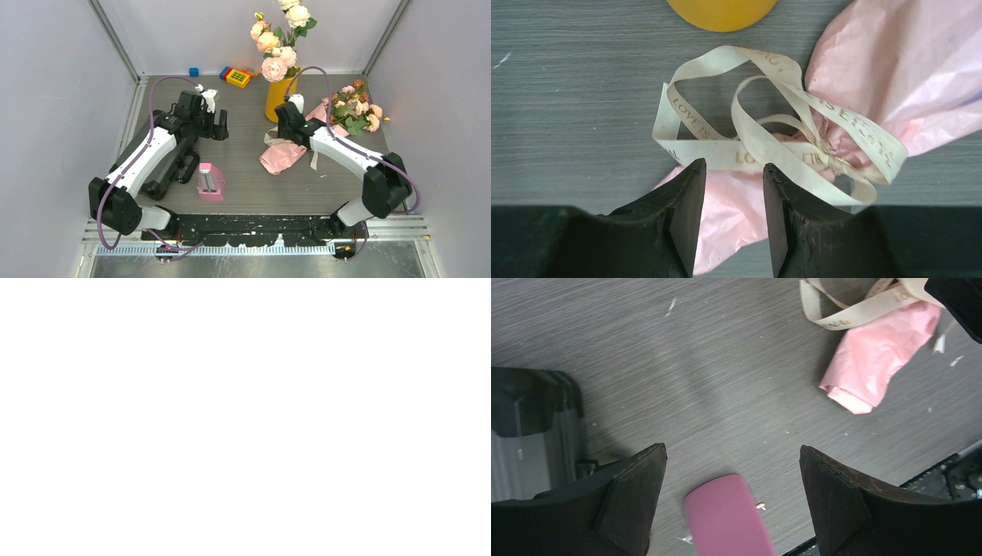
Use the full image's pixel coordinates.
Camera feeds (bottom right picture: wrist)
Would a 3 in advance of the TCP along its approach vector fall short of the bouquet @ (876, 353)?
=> yes
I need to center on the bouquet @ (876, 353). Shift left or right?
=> right
